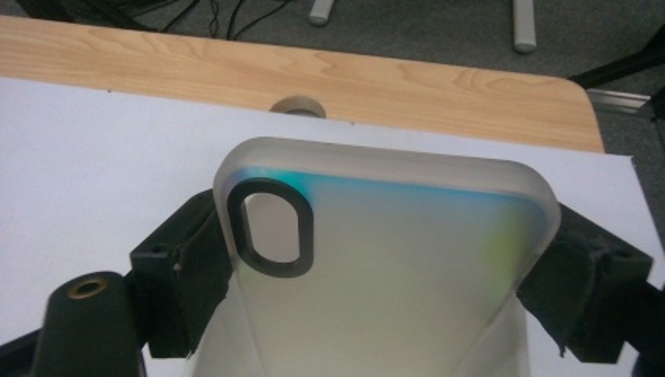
What's the camera's distance to the frosted phone case @ column 392, row 267?
Options: 7.7 centimetres | 4.1 centimetres | 2.1 centimetres
7.7 centimetres
Compare the depth of the spot at pixel column 57, row 225 and the spot at pixel column 447, row 208. Which is farther?
Options: the spot at pixel column 57, row 225 | the spot at pixel column 447, row 208
the spot at pixel column 57, row 225
How far is the frosted phone case @ column 392, row 267 located from the spot at pixel column 557, row 90?
Options: 53.7 centimetres | 31.2 centimetres
31.2 centimetres
If I'm looking through this camera, how far away is the spot at pixel column 640, row 107?
Options: 158.6 centimetres | 107.5 centimetres
107.5 centimetres
Any idea how far the spot at pixel column 272, row 120 is from the spot at pixel column 171, row 162?
Options: 4.8 centimetres | 7.9 centimetres
7.9 centimetres
How far do you reckon the spot at pixel column 447, row 208 is from the spot at pixel column 57, row 225?
Options: 12.5 centimetres | 25.6 centimetres
25.6 centimetres
Depth reading at the spot at pixel column 557, row 90?
Options: 15.0 centimetres | 30.3 centimetres
30.3 centimetres
Which one's further back, the spot at pixel column 239, row 106 or the spot at pixel column 171, row 162?
Options: the spot at pixel column 239, row 106 | the spot at pixel column 171, row 162
the spot at pixel column 239, row 106
